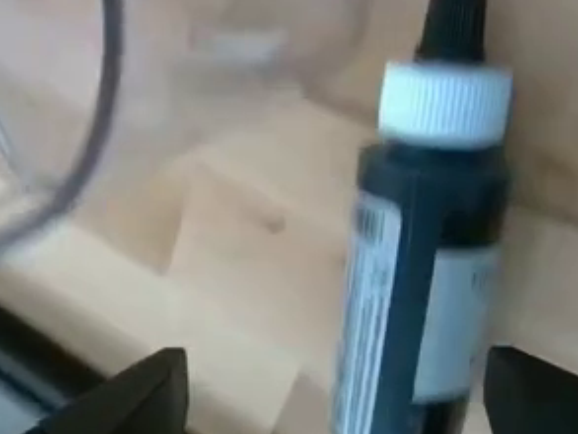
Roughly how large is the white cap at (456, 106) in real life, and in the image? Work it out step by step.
Physical size ≈ 2.7 cm
Opposite edges: (381, 101), (507, 110)
Size in pixels = √((507 - 381)² + (110 - 101)²) = 126 px
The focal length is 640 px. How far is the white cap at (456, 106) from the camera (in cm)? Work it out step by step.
Depth = focal length × physical size / size in pixels = 640 × 2.7 / 126 = 13.7 cm
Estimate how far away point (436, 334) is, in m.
0.147
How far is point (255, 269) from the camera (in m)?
0.203
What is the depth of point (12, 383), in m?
0.253
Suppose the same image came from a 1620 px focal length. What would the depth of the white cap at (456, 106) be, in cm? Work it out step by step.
Depth = focal length × physical size / size in pixels = 1620 × 2.7 / 126 = 34.7 cm
